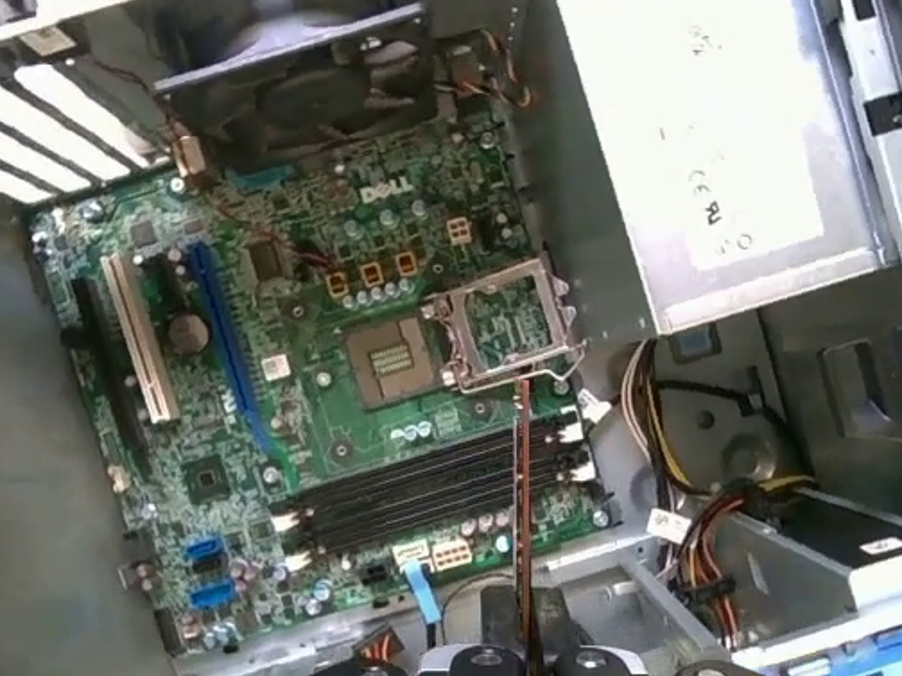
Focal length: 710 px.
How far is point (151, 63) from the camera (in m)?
0.243
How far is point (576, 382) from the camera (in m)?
0.378
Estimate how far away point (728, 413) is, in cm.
38.2
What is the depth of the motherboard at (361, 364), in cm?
36.4
